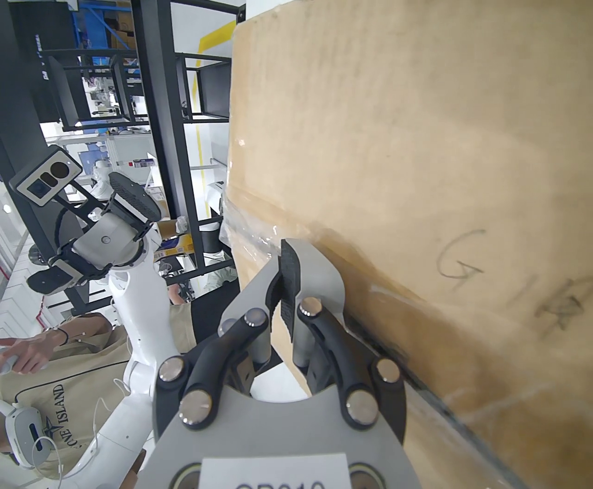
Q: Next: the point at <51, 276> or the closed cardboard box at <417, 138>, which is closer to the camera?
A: closed cardboard box at <417, 138>
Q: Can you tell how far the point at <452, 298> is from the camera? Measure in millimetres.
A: 67
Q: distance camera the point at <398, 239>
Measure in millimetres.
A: 77
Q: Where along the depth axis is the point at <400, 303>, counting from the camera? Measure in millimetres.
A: 83
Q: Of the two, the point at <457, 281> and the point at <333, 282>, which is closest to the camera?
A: point at <457, 281>
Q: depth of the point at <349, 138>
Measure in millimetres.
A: 82
